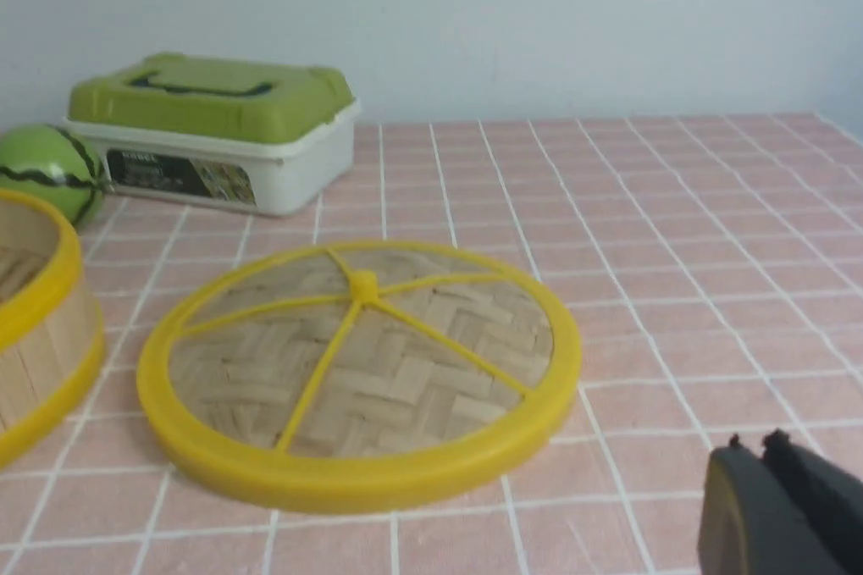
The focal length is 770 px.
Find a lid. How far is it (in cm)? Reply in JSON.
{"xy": [254, 102], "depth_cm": 52.7}
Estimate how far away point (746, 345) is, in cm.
41.7
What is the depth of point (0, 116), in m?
0.77
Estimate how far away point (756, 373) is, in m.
0.40
